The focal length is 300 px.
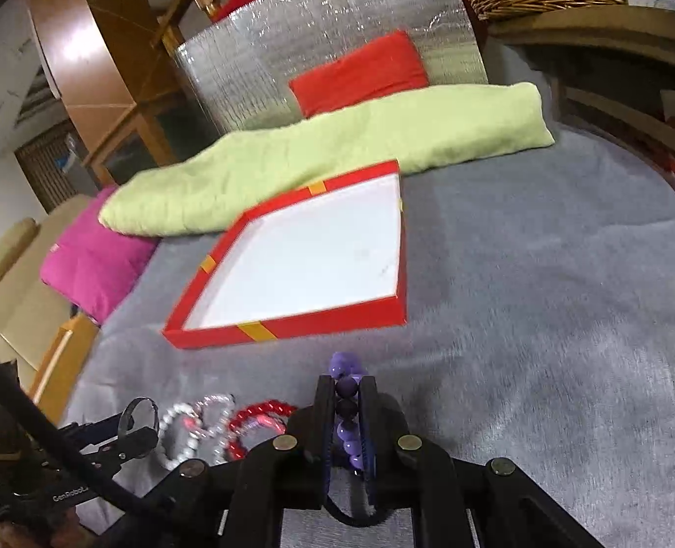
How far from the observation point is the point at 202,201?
0.50 meters

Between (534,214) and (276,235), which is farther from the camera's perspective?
(276,235)

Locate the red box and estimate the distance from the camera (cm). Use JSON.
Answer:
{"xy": [287, 326], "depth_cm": 23.8}

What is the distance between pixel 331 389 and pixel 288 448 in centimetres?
3.7

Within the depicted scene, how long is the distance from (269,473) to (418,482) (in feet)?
0.12

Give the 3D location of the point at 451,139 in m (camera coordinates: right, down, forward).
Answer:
(0.156, -0.191, 0.373)

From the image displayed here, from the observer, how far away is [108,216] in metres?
0.54

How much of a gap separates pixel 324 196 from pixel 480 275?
28.0 centimetres

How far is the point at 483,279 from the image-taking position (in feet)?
0.73

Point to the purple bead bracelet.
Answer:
[345,391]

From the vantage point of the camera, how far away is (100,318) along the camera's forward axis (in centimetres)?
50.4

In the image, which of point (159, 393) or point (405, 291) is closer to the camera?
point (405, 291)

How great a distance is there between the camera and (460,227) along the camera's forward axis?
0.934ft

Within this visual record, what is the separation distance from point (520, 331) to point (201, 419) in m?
0.26

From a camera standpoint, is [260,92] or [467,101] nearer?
[467,101]

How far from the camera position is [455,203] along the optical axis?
12.63 inches

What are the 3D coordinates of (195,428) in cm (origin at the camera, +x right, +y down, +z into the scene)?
(-12.1, 12.7, 20.9)

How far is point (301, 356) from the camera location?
232 millimetres

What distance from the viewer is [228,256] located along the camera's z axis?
1.407 ft
